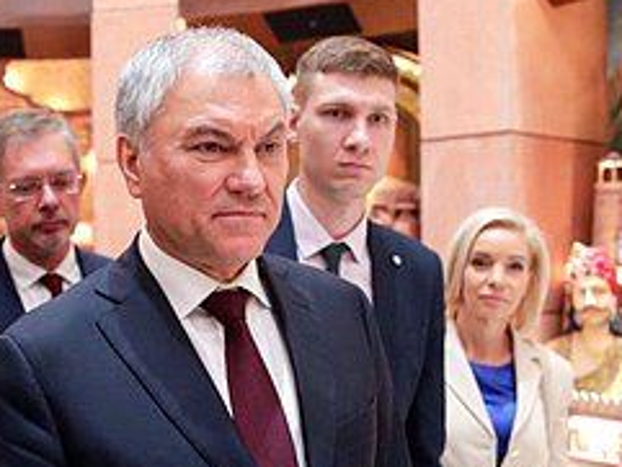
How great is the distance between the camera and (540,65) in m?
6.35

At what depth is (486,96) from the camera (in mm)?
6342

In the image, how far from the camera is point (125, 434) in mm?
1497

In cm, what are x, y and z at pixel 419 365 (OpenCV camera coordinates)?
(25, 31, 251)

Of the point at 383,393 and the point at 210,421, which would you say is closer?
the point at 210,421

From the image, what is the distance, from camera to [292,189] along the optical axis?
8.98 ft

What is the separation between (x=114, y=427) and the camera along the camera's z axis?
1.50m

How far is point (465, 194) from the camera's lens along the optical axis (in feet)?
21.0

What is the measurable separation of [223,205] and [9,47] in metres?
6.75

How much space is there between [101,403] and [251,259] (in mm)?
351

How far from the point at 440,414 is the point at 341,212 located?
1.78ft

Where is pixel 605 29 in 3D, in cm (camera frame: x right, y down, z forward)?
(172, -119, 651)

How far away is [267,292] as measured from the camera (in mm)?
1778

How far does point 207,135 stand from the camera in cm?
164

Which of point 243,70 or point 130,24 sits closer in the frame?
point 243,70

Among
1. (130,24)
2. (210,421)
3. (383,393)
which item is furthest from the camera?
(130,24)

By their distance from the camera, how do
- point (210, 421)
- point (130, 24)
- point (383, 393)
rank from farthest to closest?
point (130, 24)
point (383, 393)
point (210, 421)

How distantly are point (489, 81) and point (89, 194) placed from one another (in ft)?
15.3

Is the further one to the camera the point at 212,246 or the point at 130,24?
the point at 130,24

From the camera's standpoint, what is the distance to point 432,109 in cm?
656

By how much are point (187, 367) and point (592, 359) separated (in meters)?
4.53

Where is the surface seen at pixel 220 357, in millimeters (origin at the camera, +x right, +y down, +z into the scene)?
(-145, 198, 1669)

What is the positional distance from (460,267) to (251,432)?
69.2 inches
